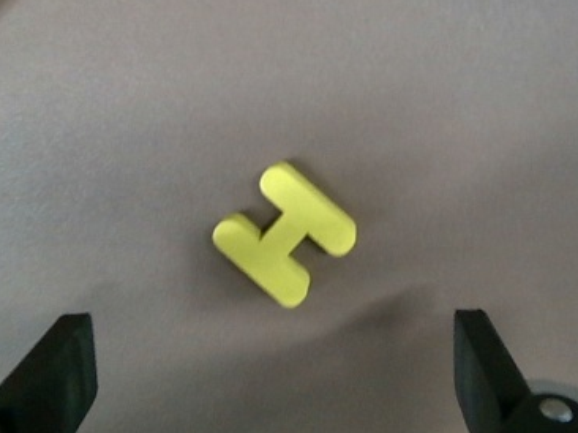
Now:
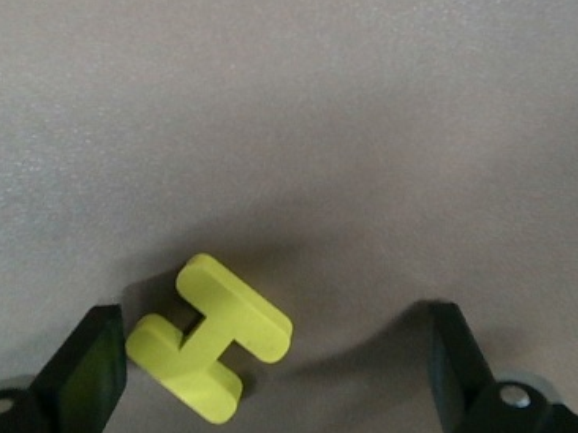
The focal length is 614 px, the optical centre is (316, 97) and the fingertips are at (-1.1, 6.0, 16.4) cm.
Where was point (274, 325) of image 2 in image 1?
[342, 223]
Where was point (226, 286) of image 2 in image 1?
[302, 189]
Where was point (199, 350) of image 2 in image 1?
[277, 241]
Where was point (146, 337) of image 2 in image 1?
[230, 231]
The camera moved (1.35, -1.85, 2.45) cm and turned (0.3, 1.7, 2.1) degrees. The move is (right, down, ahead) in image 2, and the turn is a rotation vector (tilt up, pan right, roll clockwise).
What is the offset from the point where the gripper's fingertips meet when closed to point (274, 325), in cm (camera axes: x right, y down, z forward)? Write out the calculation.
In image 1: (342, 223)
Lens distortion: small
With the camera's turn undone = (342, 223) rotated by (-0.3, -1.7, -2.1) degrees = (328, 226)
Parallax in y = 226 - 325 = -99 px
Pixels from centre = 226 - 97 = 129 px
Depth = (focal length * move down - pixels from centre * move ahead) / parallax = (614 * (-1.85) - 129 * 2.45) / (-99) = (-1135.9 - 316.05) / (-99) = -1451.95 / (-99) = 14.7 cm
Right of the camera = (x - centre x) * depth / focal length = (274 - 316) * 14.7 / 614 = -1.0 cm
Down from the camera = (y - centre y) * depth / focal length = (325 - 97) * 14.7 / 614 = 5.5 cm
From the fingertips = (right, down, depth) - fingertips = (-1.0, 5.5, 14.7) - (-1.1, 6.0, 16.4) = (0.1, -0.5, -1.7) cm
Would closing now pinch that exact spot? yes
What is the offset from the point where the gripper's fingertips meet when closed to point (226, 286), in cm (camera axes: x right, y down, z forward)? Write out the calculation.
In image 1: (302, 189)
Lens distortion: small
With the camera's turn undone = (302, 189) rotated by (-0.3, -1.7, -2.1) degrees = (287, 193)
Parallax in y = 193 - 286 = -93 px
Pixels from centre = 193 - 97 = 96 px
Depth = (focal length * move down - pixels from centre * move ahead) / parallax = (614 * (-1.85) - 96 * 2.45) / (-93) = (-1135.9 - 235.2) / (-93) = -1371.1 / (-93) = 14.7 cm
Right of the camera = (x - centre x) * depth / focal length = (226 - 316) * 14.7 / 614 = -2.2 cm
Down from the camera = (y - centre y) * depth / focal length = (286 - 97) * 14.7 / 614 = 4.5 cm
From the fingertips = (right, down, depth) - fingertips = (-2.2, 4.5, 14.7) - (-1.1, 6.0, 16.4) = (-1.1, -1.5, -1.7) cm
Would closing now pinch that exact spot? maybe
